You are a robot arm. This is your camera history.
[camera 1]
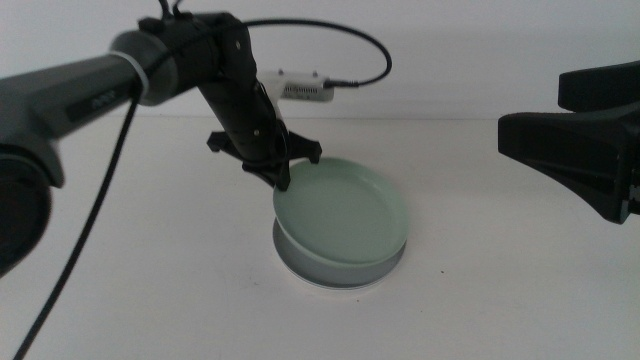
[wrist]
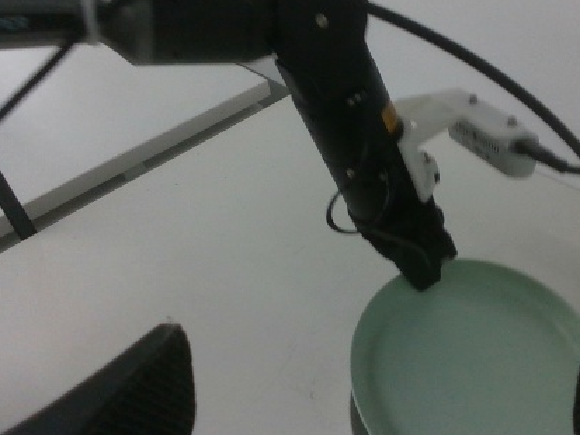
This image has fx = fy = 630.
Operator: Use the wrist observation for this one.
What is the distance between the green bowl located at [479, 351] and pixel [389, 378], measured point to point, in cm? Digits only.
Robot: 7.1
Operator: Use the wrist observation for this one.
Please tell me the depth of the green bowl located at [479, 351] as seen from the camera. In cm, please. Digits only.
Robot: 47.2
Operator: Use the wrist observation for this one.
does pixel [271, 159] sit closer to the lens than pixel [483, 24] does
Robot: Nope
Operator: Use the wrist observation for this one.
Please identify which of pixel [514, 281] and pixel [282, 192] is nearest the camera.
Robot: pixel [514, 281]
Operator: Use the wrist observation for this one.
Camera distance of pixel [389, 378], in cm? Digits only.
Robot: 47.1
